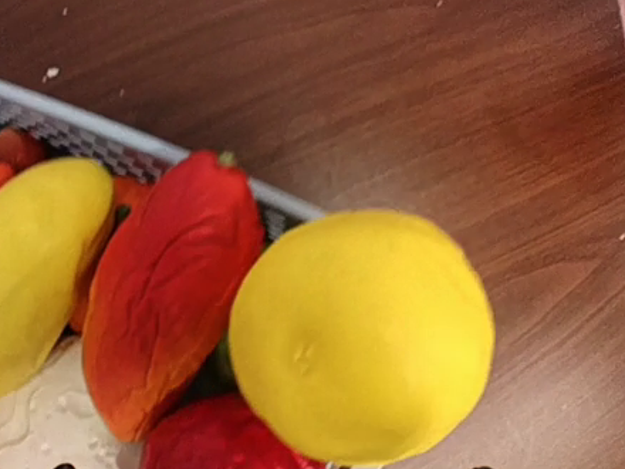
Input: Suppose the camera were aimed squarely at the yellow mango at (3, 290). Which way, right or left, should it pan to center the round yellow fruit at (362, 323)?
[A] right
[B] left
Output: A
Input: After turning this image 90 degrees to the right, is the yellow mango in the top or bottom half?
[A] bottom
[B] top
Output: B
